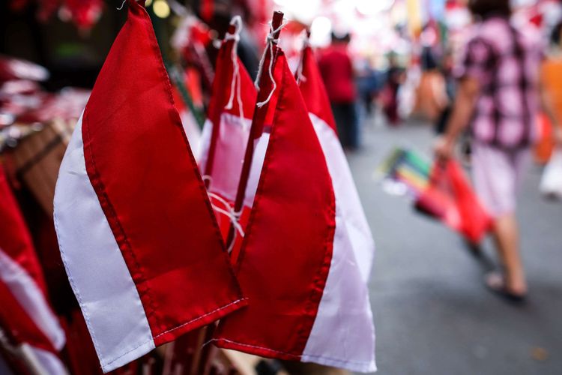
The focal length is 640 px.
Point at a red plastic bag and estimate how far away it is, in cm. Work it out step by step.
Location: (454, 202)
Endpoints: (431, 171), (482, 238)
Size in pixels = √((482 − 431)² + (238 − 171)²) = 84 px
Actual size ≈ 35.9 cm
Distance = focal length × actual size / size in pixels = 640 × 35.9 / 84 = 273.5 cm
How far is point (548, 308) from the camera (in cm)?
263.0
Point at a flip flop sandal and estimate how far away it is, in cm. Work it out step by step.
Location: (501, 288)
Endpoints: (486, 276), (521, 302)
Size in pixels = √((521 − 486)² + (302 − 276)²) = 44 px
Actual size ≈ 19.0 cm
Distance = focal length × actual size / size in pixels = 640 × 19.0 / 44 = 276.4 cm
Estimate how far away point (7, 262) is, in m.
1.471
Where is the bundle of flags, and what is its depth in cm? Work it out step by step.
Location: (407, 170)
Endpoints: (386, 158), (428, 183)
Size in pixels = √((428 − 386)² + (183 − 158)²) = 49 px
Actual size ≈ 22.1 cm
Distance = focal length × actual size / size in pixels = 640 × 22.1 / 49 = 288.7 cm
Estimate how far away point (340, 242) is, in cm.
128.0
